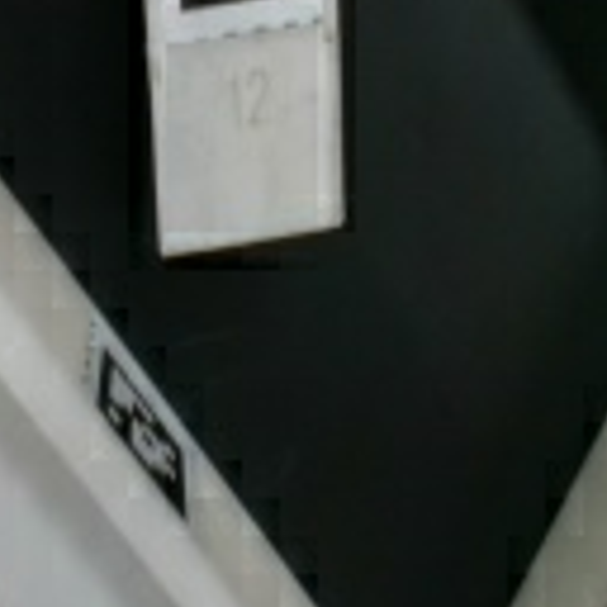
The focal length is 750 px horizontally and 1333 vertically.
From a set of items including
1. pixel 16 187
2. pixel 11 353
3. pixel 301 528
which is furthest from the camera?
pixel 301 528

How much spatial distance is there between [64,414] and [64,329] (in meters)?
0.014

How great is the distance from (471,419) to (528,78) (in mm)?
43

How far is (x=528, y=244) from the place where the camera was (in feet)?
0.538

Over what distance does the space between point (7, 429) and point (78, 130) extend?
3.6 cm

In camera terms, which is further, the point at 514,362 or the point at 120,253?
the point at 514,362

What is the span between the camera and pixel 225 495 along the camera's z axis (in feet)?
0.506

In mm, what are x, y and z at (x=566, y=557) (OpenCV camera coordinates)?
(56, 30, 166)

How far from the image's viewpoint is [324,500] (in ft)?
0.533

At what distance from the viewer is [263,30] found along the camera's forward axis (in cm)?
11.8

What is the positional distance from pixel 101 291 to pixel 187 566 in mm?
40

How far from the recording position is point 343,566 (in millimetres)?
165

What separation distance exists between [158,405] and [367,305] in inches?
1.77

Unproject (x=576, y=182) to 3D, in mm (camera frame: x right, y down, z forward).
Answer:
(58, -15, 164)

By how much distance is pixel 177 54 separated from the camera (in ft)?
0.379

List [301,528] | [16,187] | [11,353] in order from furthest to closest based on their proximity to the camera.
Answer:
[301,528]
[16,187]
[11,353]

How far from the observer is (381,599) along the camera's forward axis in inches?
6.62

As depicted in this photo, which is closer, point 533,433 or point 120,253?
point 120,253

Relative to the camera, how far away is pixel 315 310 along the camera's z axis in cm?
15.7

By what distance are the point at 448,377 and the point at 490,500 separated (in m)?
0.019

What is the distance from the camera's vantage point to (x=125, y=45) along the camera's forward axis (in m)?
0.142

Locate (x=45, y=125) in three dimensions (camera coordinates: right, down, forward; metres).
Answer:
(-0.050, -0.019, 0.141)

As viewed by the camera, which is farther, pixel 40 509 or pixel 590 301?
pixel 590 301
